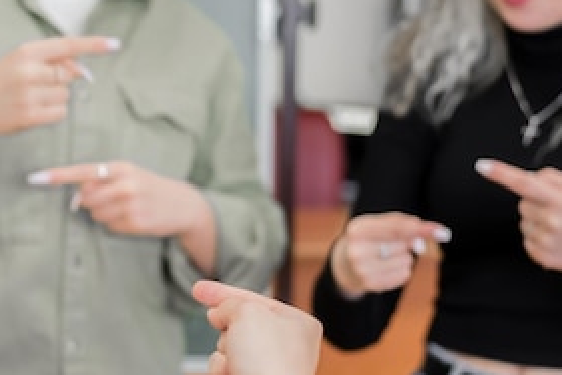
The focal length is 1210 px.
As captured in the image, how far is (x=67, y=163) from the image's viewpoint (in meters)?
1.39

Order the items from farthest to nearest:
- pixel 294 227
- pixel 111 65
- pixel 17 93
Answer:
pixel 294 227 > pixel 111 65 > pixel 17 93

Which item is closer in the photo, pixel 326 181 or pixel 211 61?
pixel 211 61

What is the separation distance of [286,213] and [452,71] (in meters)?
0.53

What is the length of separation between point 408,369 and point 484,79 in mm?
891

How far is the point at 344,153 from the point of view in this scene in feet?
7.50

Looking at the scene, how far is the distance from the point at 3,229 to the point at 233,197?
0.97ft

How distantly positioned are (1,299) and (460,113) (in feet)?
1.89

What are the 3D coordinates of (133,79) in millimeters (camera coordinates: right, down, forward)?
(-174, -128, 1428)

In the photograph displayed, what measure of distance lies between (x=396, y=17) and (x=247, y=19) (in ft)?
1.60

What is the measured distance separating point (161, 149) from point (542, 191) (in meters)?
0.45

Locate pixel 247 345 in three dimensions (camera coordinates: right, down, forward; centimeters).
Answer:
(-2, 9, 69)

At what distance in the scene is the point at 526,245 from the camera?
1.30 metres

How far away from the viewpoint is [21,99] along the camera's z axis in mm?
1205

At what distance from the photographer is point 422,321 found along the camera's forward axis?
225 cm

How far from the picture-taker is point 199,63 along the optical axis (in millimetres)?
1510

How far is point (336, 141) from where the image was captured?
228cm

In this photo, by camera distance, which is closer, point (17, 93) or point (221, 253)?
point (17, 93)

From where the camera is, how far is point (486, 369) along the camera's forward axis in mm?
1353

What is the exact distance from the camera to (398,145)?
1477 mm

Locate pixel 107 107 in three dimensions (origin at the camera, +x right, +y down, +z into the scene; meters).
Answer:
(-0.20, -0.09, 1.41)

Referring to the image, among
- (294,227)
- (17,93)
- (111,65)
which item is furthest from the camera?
(294,227)
